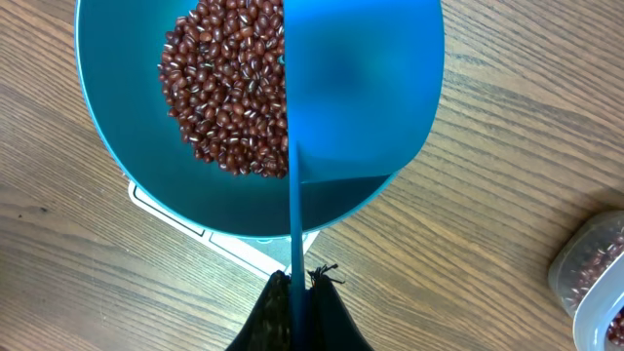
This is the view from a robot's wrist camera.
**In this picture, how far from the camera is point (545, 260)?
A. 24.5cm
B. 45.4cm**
A.

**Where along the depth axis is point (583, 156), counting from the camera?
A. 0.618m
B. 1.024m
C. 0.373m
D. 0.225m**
D.

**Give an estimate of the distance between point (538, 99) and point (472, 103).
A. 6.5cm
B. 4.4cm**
B.

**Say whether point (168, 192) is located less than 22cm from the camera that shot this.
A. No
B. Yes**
B.

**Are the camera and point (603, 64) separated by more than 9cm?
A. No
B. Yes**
B.

